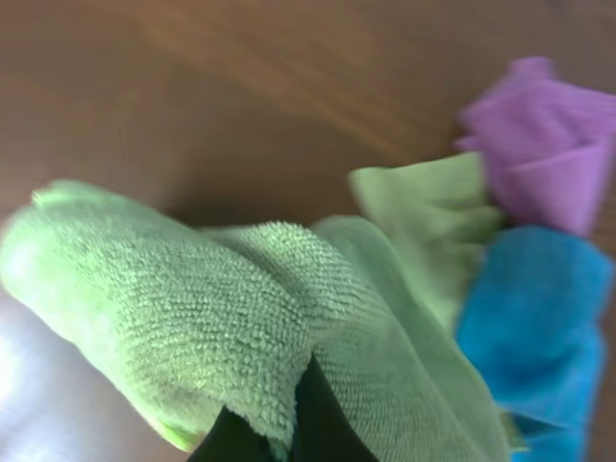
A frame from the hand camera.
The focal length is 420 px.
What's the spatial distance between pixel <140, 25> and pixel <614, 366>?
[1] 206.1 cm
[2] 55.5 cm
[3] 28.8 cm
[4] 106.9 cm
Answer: 2
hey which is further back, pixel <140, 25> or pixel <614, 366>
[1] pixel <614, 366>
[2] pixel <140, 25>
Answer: 1
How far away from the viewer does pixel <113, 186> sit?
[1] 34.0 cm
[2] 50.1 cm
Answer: 1
